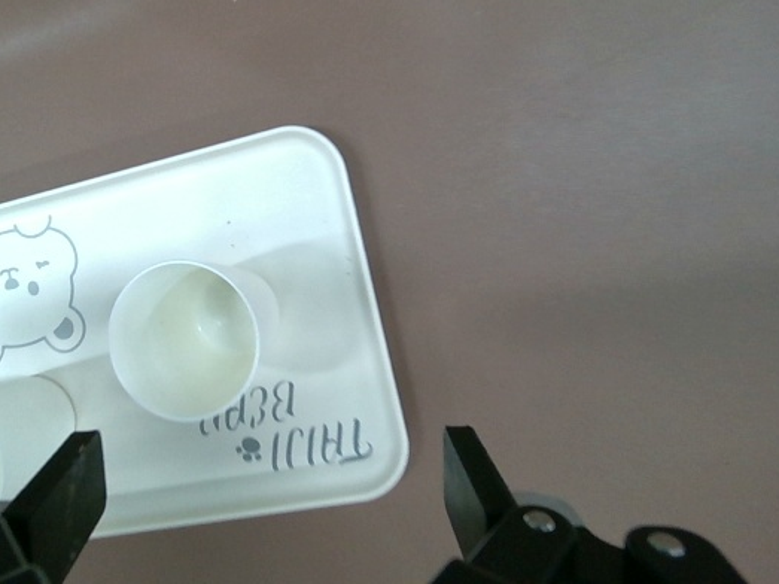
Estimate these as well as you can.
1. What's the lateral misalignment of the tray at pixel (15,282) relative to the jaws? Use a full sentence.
The horizontal offset in the image from the tool tip to the tray at pixel (15,282) is 18.5cm left.
